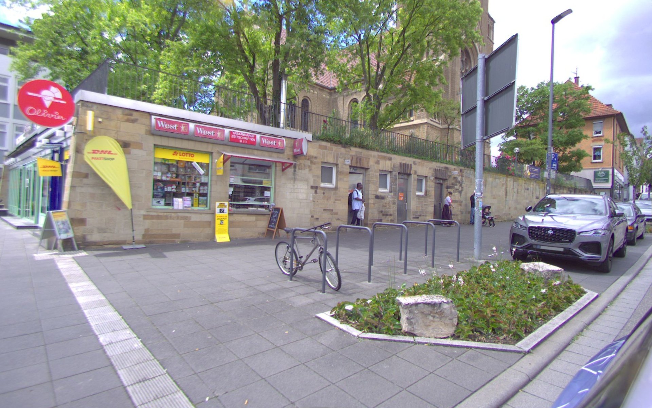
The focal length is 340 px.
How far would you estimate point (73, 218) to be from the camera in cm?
794

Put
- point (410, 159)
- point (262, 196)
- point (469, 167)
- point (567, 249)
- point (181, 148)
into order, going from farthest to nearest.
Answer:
point (469, 167)
point (410, 159)
point (262, 196)
point (181, 148)
point (567, 249)

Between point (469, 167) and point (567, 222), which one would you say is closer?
point (567, 222)

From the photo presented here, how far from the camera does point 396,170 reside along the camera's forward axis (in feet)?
47.4

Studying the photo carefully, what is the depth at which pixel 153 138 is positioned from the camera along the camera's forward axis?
8.91 meters

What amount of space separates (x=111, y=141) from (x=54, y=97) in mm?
1442

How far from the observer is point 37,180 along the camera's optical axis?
13.6m

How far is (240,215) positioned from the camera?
10386 millimetres

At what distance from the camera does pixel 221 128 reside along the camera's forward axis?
9.81 m

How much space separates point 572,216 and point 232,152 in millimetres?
8656

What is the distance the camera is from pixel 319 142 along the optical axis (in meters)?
12.0

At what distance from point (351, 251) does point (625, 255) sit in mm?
7371

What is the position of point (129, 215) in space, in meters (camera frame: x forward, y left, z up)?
(8.60, 4.90, -0.38)

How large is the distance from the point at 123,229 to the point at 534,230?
9871 mm

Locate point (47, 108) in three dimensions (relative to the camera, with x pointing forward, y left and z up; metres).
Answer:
(7.61, 6.19, 1.98)

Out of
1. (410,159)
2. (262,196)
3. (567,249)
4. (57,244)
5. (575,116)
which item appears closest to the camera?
(567,249)

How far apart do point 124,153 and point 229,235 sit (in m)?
3.51

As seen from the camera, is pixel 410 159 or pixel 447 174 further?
pixel 447 174

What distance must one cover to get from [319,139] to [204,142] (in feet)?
13.3

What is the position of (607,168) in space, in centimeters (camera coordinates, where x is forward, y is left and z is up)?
(4223, -3583, 387)

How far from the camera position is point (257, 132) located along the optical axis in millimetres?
10577

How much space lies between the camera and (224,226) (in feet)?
32.5

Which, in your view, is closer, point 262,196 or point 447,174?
point 262,196
